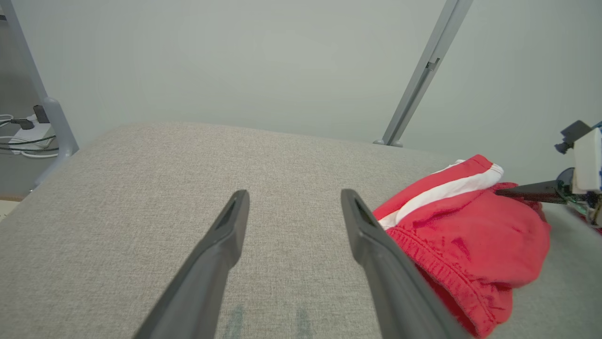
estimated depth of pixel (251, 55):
0.572m
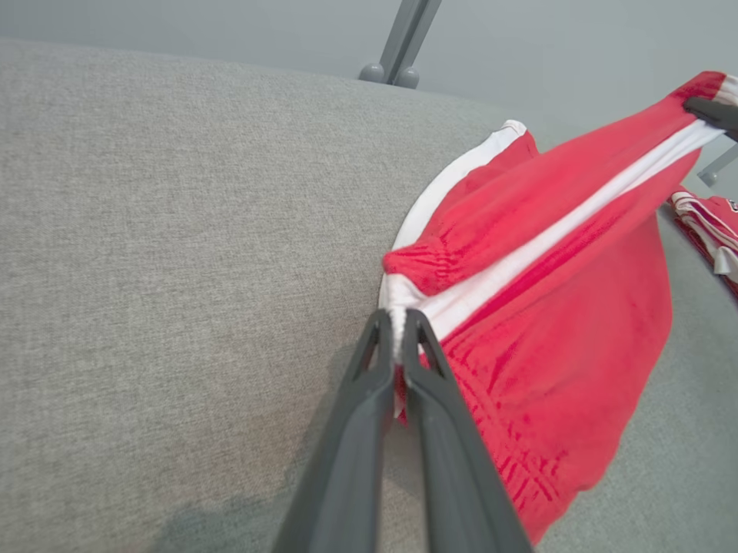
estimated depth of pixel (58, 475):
0.125m
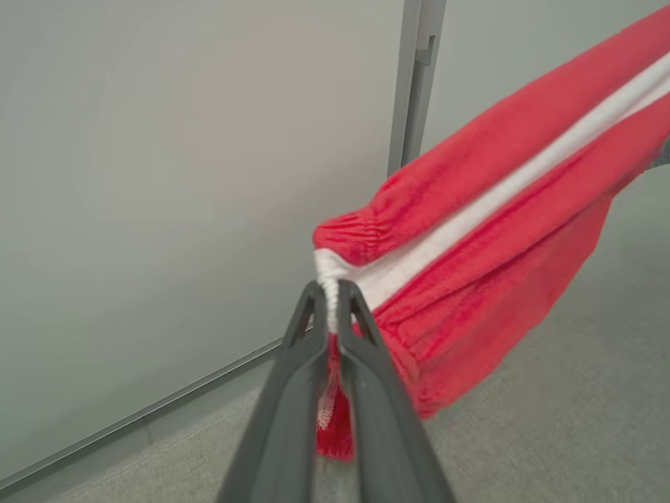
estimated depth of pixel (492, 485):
0.213m
